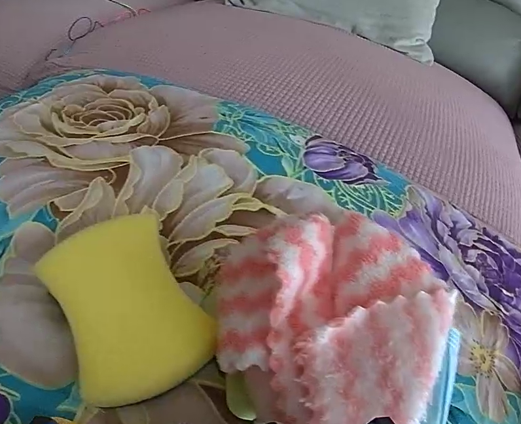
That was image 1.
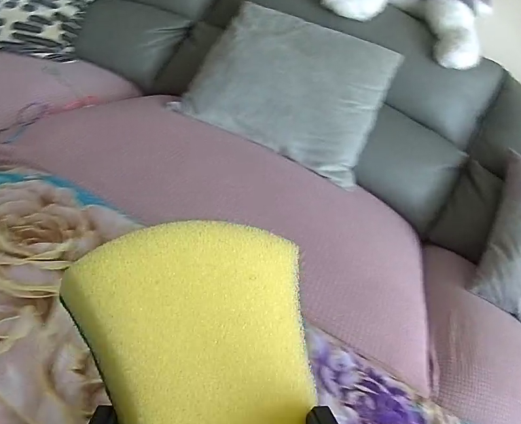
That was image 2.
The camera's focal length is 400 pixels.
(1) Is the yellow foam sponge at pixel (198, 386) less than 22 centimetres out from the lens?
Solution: yes
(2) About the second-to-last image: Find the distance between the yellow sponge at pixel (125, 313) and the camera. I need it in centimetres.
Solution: 18.2
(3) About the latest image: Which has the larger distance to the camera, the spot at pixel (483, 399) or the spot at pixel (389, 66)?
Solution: spot at pixel (389, 66)
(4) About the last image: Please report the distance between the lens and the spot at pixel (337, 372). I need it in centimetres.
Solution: 37.8
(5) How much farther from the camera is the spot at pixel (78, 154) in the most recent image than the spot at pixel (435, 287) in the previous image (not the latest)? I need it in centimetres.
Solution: 37.3
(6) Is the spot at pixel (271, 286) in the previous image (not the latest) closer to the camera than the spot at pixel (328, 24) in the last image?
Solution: yes
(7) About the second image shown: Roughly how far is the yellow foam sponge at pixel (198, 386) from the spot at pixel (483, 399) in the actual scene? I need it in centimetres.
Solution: 54.4
